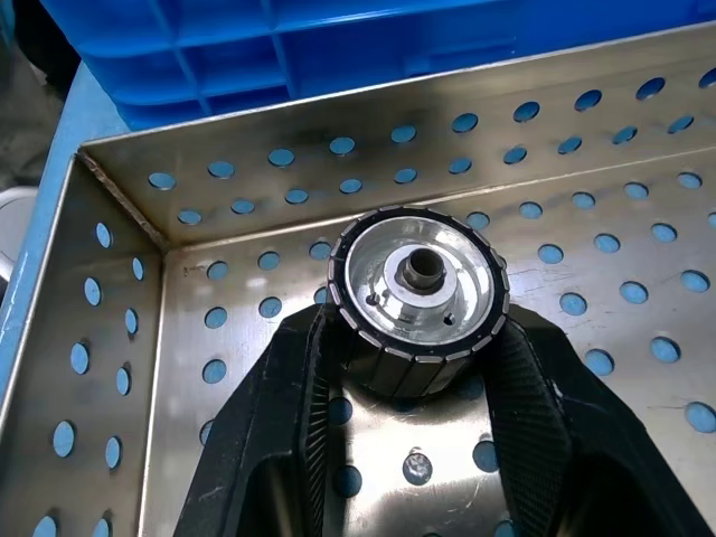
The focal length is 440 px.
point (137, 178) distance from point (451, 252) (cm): 7.4
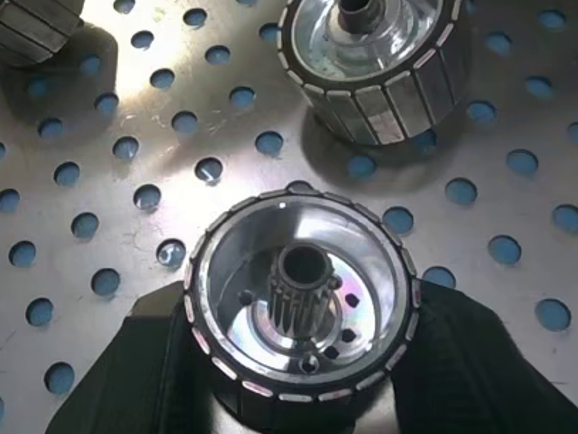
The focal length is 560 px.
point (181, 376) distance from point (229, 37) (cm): 9.1
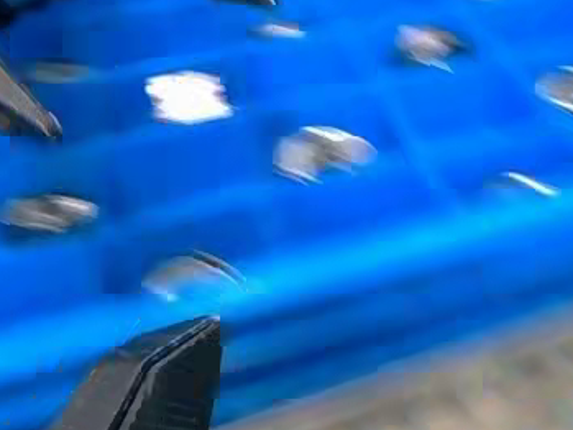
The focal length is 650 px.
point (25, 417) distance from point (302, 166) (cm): 12.1
